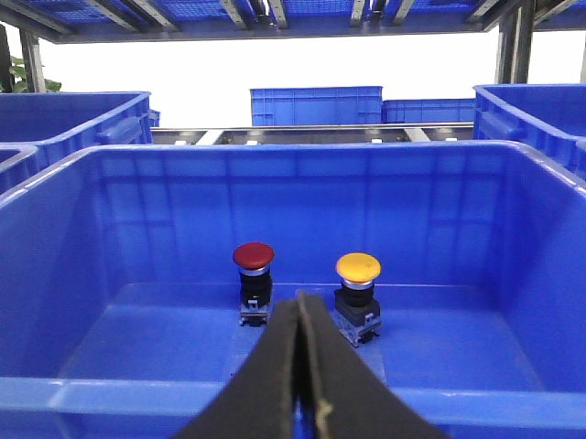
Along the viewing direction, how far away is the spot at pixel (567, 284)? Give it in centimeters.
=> 32cm
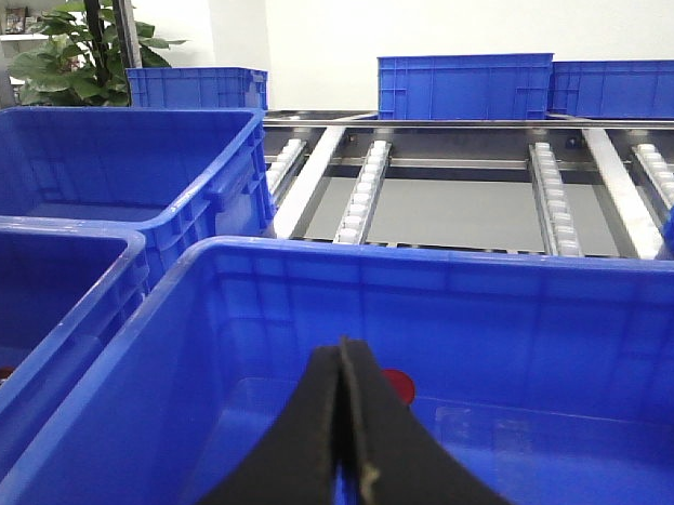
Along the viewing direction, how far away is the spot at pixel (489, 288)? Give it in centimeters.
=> 40cm
